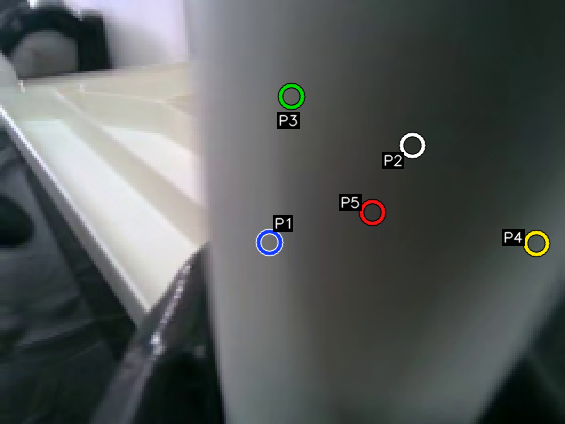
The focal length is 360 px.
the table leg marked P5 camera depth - 1.9 inches.
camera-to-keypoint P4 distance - 2.1 inches.
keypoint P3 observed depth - 1.7 inches.
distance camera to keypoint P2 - 1.8 inches.
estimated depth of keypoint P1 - 2.1 inches.
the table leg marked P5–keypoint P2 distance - 0.4 inches.
